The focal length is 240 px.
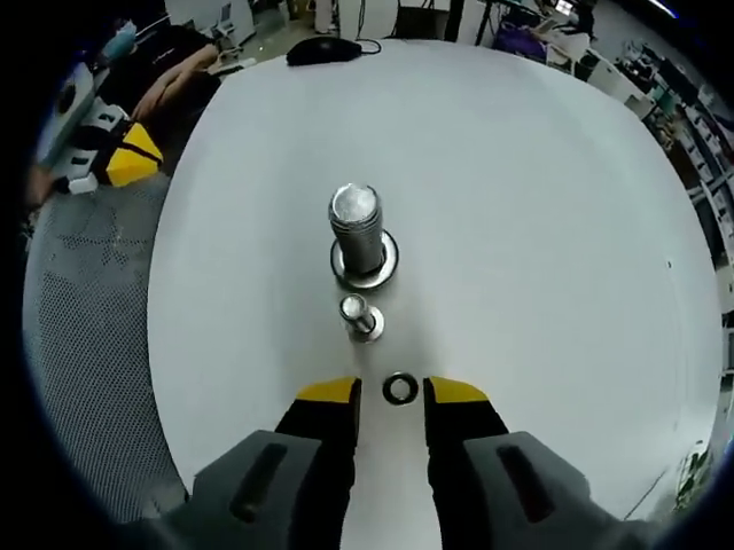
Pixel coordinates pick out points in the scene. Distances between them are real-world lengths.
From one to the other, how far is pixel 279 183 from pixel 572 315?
24.2 centimetres

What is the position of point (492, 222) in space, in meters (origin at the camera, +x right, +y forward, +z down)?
(0.078, 0.156, -0.034)

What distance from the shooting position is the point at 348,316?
2.99 inches

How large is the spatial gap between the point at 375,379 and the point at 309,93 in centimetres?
28.7

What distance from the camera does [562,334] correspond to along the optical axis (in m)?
0.130

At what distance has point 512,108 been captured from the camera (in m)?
0.208

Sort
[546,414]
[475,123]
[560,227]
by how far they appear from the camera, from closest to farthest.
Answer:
1. [546,414]
2. [560,227]
3. [475,123]

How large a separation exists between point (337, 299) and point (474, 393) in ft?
0.295

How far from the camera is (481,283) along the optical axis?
142 millimetres

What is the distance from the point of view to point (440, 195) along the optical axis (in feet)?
0.531

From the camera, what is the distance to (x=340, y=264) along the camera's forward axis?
127 millimetres

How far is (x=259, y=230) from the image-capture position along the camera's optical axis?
153 millimetres

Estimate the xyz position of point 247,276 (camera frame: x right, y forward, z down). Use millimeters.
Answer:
(-89, 143, 3)

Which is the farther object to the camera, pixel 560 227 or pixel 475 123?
pixel 475 123

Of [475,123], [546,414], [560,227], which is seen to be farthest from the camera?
[475,123]

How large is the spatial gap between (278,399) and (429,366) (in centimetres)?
9.1

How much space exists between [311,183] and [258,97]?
0.625ft

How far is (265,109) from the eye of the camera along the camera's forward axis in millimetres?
204

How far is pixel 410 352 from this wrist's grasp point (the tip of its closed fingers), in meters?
0.011

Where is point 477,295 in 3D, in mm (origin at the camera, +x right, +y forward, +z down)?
(59, 140, 14)

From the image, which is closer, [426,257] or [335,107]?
[426,257]

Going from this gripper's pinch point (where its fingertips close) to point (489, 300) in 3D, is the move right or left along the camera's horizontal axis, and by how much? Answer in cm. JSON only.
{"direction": "right", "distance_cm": 5.5}

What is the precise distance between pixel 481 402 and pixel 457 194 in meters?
0.138

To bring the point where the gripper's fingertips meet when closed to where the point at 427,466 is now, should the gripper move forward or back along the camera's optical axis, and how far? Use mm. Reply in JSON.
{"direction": "back", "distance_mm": 21}

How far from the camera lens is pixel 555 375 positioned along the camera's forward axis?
0.398ft

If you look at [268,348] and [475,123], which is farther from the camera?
[475,123]

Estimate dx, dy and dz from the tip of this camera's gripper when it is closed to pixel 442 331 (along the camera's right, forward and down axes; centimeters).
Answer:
(2.3, 0.5, -2.1)
